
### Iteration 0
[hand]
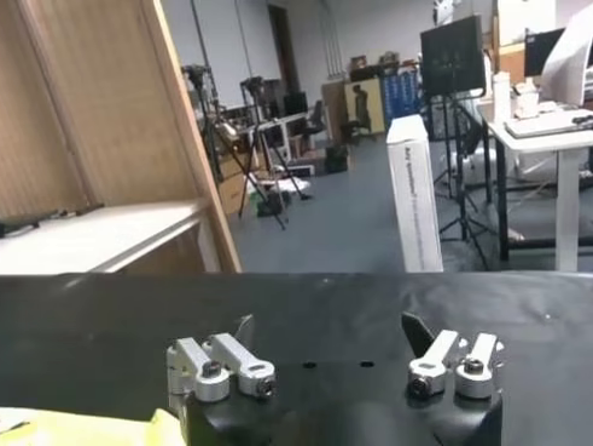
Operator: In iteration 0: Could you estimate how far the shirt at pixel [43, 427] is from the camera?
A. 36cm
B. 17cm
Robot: A. 36cm

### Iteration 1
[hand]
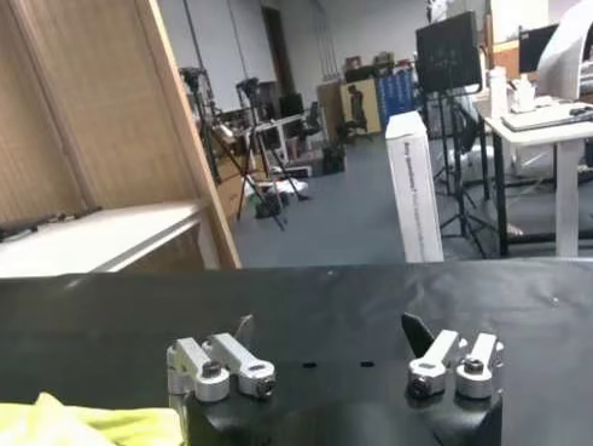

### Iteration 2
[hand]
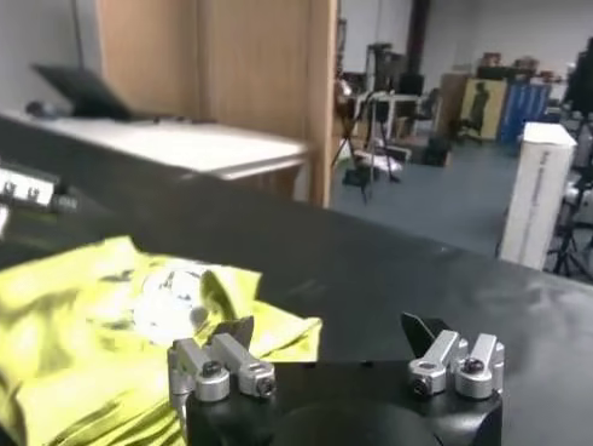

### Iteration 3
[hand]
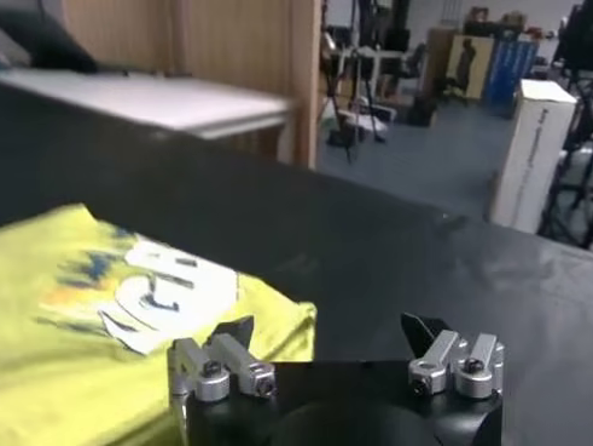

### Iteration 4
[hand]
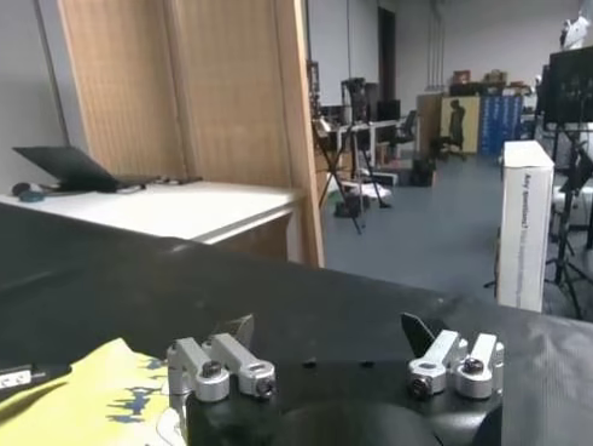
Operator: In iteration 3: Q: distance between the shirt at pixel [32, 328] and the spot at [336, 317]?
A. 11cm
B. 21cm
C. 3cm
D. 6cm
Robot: B. 21cm
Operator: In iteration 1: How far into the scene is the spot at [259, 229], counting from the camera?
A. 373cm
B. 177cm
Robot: A. 373cm
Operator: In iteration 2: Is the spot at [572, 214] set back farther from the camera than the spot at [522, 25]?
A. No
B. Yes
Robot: A. No
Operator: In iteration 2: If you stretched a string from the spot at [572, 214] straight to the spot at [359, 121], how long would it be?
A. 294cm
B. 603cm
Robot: A. 294cm
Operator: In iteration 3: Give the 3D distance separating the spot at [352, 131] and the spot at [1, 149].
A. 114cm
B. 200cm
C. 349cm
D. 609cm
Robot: C. 349cm
